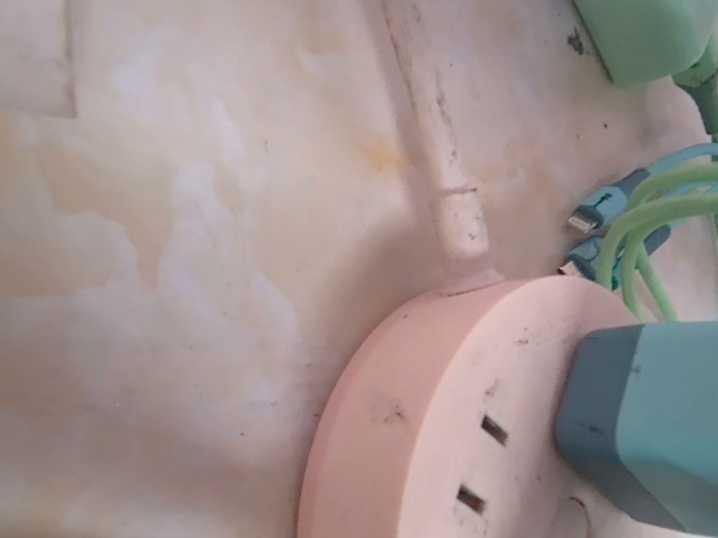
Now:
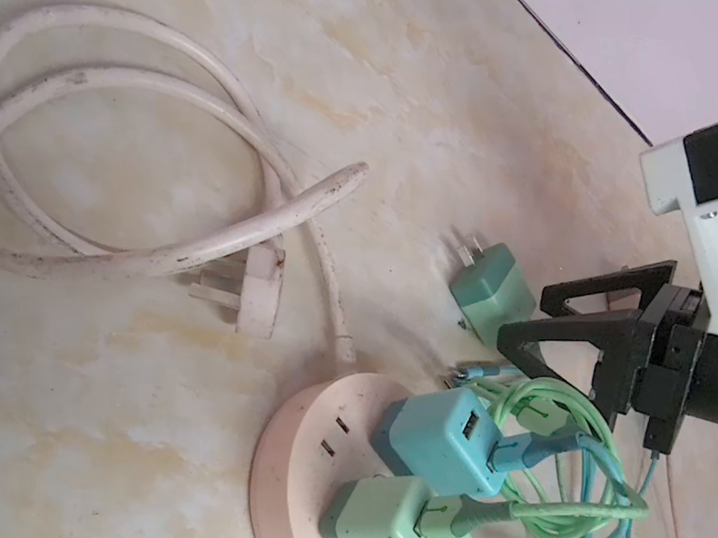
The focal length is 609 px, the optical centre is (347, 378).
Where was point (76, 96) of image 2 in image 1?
out of view
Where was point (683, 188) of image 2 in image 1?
moved
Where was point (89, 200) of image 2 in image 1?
out of view
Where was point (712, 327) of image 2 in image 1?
out of view
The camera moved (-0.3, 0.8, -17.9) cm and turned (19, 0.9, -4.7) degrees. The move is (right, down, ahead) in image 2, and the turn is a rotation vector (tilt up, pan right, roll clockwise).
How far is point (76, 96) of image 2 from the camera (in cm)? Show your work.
Match in image 1: out of view, so can't triangulate
Depth by eye ≈ 24.2 cm
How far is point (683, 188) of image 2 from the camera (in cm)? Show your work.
Match in image 1: it moved, so can't triangulate
Depth by eye ≈ 28.6 cm
